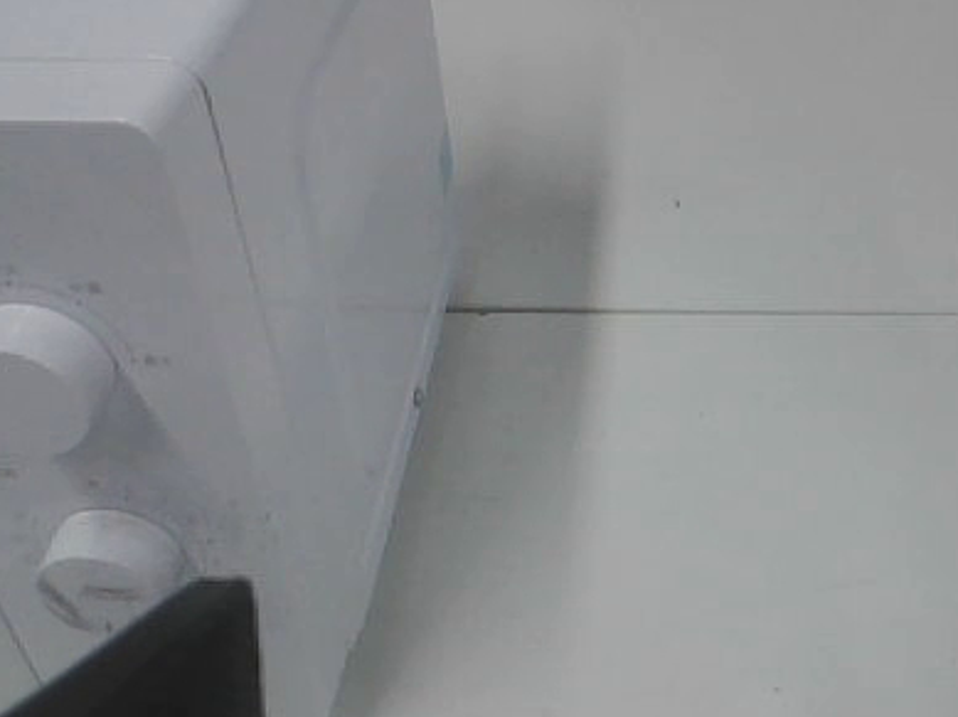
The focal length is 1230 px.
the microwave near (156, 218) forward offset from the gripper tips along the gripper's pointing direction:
0.184 m
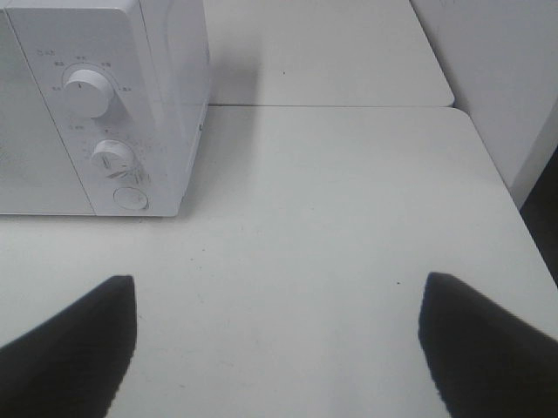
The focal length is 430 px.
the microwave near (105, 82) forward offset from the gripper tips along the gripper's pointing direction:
0.273 m
